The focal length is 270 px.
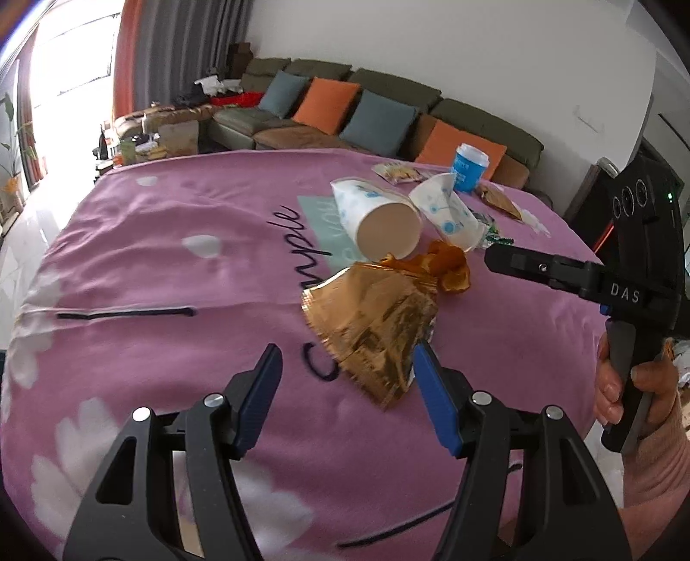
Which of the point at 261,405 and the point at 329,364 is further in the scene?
the point at 329,364

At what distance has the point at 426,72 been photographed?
1.360m

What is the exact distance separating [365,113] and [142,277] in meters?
1.648

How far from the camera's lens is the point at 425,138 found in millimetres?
1331

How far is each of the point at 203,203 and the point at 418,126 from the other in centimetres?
150.5

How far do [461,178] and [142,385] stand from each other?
1.515 ft

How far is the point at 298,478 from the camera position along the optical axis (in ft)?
0.305

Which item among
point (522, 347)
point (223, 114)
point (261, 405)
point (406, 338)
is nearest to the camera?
point (261, 405)

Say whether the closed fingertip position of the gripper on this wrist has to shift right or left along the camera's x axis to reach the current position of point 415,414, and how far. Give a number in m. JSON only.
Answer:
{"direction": "right", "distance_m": 0.037}

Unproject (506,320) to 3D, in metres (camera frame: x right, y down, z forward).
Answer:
(0.138, 0.037, 0.200)

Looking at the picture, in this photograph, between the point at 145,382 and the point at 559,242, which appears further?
the point at 559,242

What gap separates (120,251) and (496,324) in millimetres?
311

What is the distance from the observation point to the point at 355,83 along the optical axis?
5.068ft

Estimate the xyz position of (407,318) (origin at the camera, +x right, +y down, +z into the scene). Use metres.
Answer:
(0.033, 0.022, 0.143)

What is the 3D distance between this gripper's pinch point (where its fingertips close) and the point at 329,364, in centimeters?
1.9

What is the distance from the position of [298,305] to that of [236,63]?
3619 mm

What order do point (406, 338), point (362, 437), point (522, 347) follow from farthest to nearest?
point (522, 347) > point (406, 338) > point (362, 437)

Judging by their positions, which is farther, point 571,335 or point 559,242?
point 559,242

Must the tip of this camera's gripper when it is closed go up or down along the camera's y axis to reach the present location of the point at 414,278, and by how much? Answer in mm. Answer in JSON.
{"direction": "up", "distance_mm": 35}

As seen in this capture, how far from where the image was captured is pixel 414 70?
140.3cm

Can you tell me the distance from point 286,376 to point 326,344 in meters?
0.029

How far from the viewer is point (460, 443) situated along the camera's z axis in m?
0.060

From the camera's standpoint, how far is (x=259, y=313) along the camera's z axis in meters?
0.152

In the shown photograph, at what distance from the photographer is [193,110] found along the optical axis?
1.616 meters

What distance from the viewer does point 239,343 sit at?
0.135 metres

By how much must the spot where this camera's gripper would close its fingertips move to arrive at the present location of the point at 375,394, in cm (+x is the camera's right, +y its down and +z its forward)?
(1.5, 2.7, 0.0)

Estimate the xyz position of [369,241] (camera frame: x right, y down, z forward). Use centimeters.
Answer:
(1.6, -2.8, 19.5)
